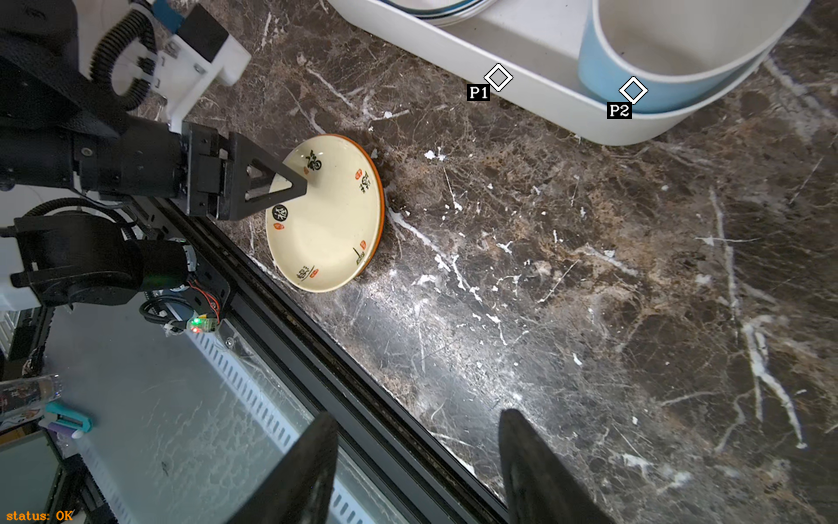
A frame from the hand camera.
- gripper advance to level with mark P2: 10.8 centimeters
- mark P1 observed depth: 21.1 centimeters
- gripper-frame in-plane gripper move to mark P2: 11.3 centimeters right, then 9.2 centimeters up
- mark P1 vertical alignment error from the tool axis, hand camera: 10.2 centimeters up
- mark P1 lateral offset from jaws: 6.1 centimeters right
